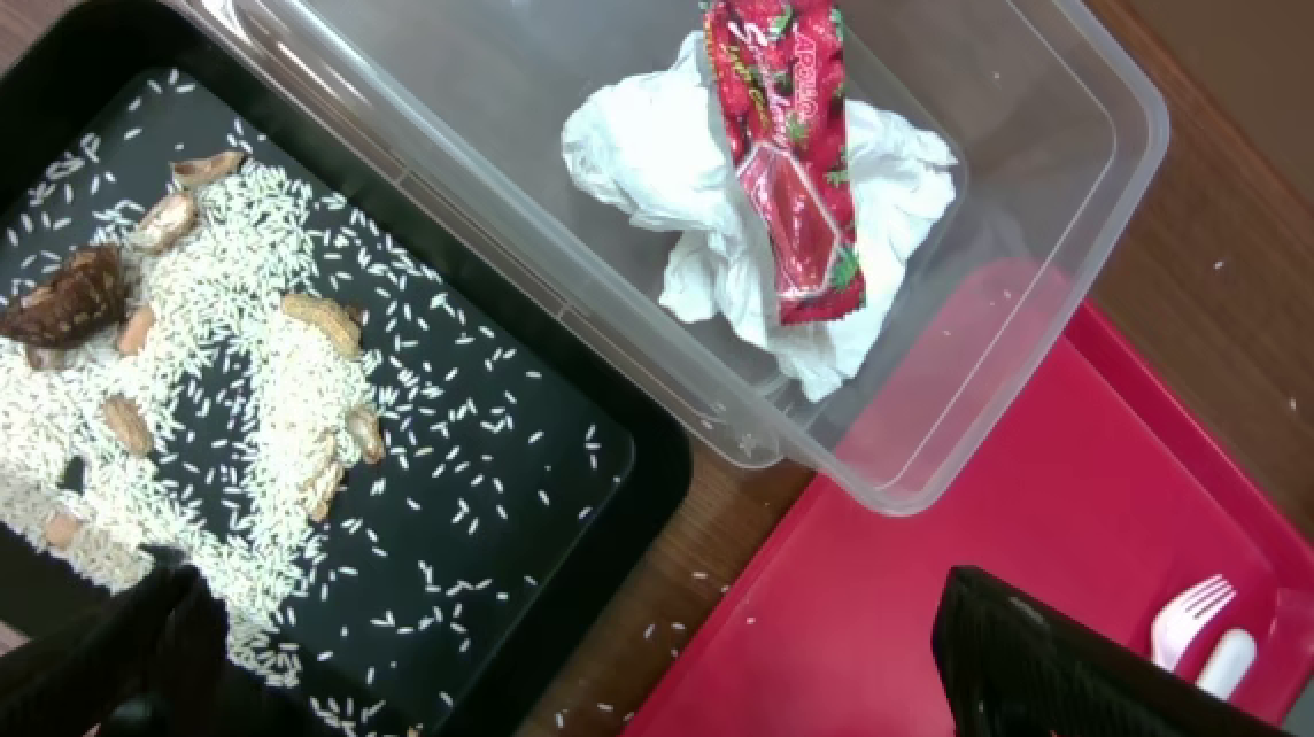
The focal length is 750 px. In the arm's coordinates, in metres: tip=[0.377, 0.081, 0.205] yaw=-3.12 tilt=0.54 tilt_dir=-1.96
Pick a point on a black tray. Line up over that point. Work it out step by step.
Black tray: pixel (488, 499)
Spot straight below the gripper: (453, 442)
Offset right in the picture ≈ 0.014 m
Offset up in the picture ≈ -0.023 m
Picture right, in the arm's axes = (cos(yaw), sin(yaw)) = (cos(-3.12), sin(-3.12)) = (-1.000, -0.022)
Picture up, in the arm's axes = (-sin(yaw), cos(yaw)) = (0.022, -1.000)
Move = offset right * picture right + offset up * picture up = 0.014 * (-1.000, -0.022) + (-0.023) * (0.022, -1.000) = (-0.015, 0.023) m
Goal = tip + move = (0.377, 0.081) + (-0.015, 0.023) = (0.362, 0.104) m
Length of the move = sqrt((-0.015)^2 + 0.023^2) = 0.027 m
Lined up before the move (within 0.02 m)? 0.027 >= 0.02, so no
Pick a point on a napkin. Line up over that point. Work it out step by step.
Napkin: pixel (694, 216)
Spot straight below the gripper: (453, 442)
Offset right in the picture ≈ 0.086 m
Offset up in the picture ≈ 0.089 m
Picture right, in the arm's axes = (cos(yaw), sin(yaw)) = (cos(-3.12), sin(-3.12)) = (-1.000, -0.022)
Picture up, in the arm's axes = (-sin(yaw), cos(yaw)) = (0.022, -1.000)
Move = offset right * picture right + offset up * picture up = 0.086 * (-1.000, -0.022) + 0.089 * (0.022, -1.000) = (-0.084, -0.091) m
Goal = tip + move = (0.377, 0.081) + (-0.084, -0.091) = (0.293, -0.010) m
Length of the move = sqrt((-0.084)^2 + (-0.091)^2) = 0.124 m
Lined up before the move (within 0.02 m)? 0.124 >= 0.02, so no
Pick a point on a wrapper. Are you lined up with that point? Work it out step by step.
Wrapper: pixel (786, 122)
Spot straight below the gripper: (453, 442)
Offset right in the picture ≈ 0.120 m
Offset up in the picture ≈ 0.126 m
Picture right, in the arm's axes = (cos(yaw), sin(yaw)) = (cos(-3.12), sin(-3.12)) = (-1.000, -0.022)
Picture up, in the arm's axes = (-sin(yaw), cos(yaw)) = (0.022, -1.000)
Move = offset right * picture right + offset up * picture up = 0.120 * (-1.000, -0.022) + 0.126 * (0.022, -1.000) = (-0.117, -0.129) m
Goal = tip + move = (0.377, 0.081) + (-0.117, -0.129) = (0.260, -0.048) m
Length of the move = sqrt((-0.117)^2 + (-0.129)^2) = 0.174 m
Lined up (within 0.02 m)? 0.174 >= 0.02, so no
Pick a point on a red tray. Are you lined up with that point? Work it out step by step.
Red tray: pixel (995, 547)
Spot straight below the gripper: (453, 442)
Offset right in the picture ≈ 0.267 m
Offset up in the picture ≈ -0.055 m
Picture right, in the arm's axes = (cos(yaw), sin(yaw)) = (cos(-3.12), sin(-3.12)) = (-1.000, -0.022)
Picture up, in the arm's axes = (-sin(yaw), cos(yaw)) = (0.022, -1.000)
Move = offset right * picture right + offset up * picture up = 0.267 * (-1.000, -0.022) + (-0.055) * (0.022, -1.000) = (-0.268, 0.049) m
Goal = tip + move = (0.377, 0.081) + (-0.268, 0.049) = (0.109, 0.130) m
Length of the move = sqrt((-0.268)^2 + 0.049^2) = 0.272 m
Lined up (within 0.02 m)? 0.272 >= 0.02, so no
